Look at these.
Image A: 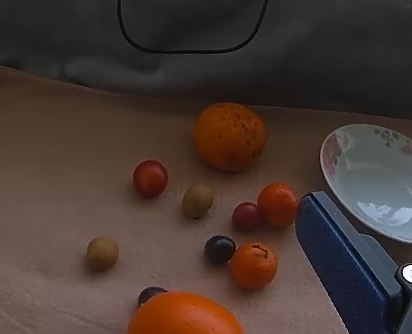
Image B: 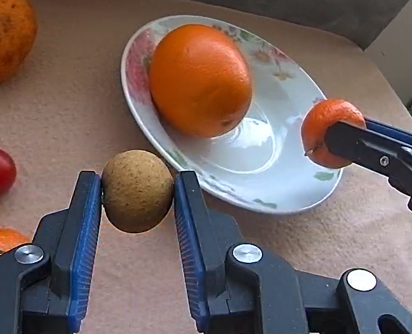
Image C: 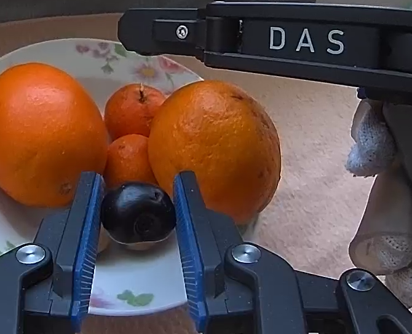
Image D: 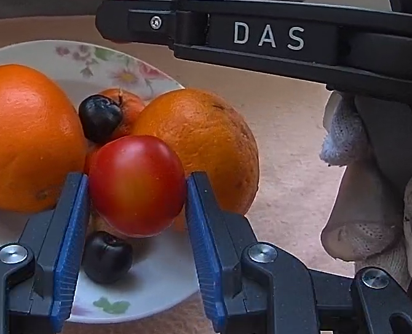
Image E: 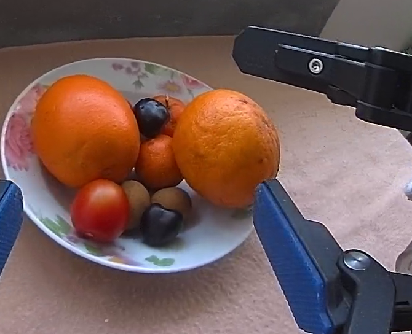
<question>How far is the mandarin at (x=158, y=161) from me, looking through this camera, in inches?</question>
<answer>Its depth is about 9.1 inches.</answer>
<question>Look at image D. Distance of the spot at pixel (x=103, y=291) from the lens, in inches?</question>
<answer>Roughly 6.3 inches from the viewpoint.</answer>
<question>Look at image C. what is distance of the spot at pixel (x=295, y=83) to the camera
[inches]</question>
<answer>Roughly 13.5 inches from the viewpoint.</answer>
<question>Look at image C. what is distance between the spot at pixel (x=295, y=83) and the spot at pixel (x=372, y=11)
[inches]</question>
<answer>Straight line: 10.9 inches.</answer>
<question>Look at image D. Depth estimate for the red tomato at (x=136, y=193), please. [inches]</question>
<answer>I'd say 4.3 inches.</answer>
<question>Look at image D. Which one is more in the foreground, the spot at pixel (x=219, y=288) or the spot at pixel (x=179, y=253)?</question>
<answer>The spot at pixel (x=219, y=288) sits closer.</answer>
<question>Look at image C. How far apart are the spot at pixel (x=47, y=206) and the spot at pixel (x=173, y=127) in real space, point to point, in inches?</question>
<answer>I get 2.7 inches.</answer>
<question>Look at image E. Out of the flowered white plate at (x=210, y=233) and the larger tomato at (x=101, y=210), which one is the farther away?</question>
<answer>The flowered white plate.</answer>
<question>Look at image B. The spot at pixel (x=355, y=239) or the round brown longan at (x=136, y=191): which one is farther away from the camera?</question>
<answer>The spot at pixel (x=355, y=239) is deeper.</answer>
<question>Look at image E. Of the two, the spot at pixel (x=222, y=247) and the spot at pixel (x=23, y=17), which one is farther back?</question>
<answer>Probably the spot at pixel (x=23, y=17).</answer>
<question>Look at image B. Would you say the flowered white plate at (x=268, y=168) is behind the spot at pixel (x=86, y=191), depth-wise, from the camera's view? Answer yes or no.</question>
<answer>yes</answer>
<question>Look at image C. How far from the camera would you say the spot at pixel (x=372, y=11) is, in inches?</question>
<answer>Roughly 2.9 inches from the viewpoint.</answer>
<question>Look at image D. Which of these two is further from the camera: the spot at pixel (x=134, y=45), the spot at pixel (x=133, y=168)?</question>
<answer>That would be the spot at pixel (x=134, y=45).</answer>
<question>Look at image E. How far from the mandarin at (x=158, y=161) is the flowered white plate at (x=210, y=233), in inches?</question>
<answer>Straight line: 2.1 inches.</answer>
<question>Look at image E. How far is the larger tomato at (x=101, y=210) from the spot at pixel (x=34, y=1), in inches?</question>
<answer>The distance is about 7.0 inches.</answer>
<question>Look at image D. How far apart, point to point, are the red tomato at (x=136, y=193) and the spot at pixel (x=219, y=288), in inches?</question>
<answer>About 1.6 inches apart.</answer>
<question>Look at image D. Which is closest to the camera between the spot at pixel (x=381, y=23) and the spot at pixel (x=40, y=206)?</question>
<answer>I'd say the spot at pixel (x=381, y=23).</answer>
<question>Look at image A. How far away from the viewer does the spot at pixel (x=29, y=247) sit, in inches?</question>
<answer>The camera is 10.7 inches from the spot at pixel (x=29, y=247).</answer>
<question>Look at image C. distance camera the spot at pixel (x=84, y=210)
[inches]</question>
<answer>Approximately 3.8 inches.</answer>
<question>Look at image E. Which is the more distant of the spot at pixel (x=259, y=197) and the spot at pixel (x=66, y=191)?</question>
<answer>The spot at pixel (x=66, y=191) is the more distant one.</answer>
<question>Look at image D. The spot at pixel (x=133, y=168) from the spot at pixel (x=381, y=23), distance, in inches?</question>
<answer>My estimate is 3.1 inches.</answer>
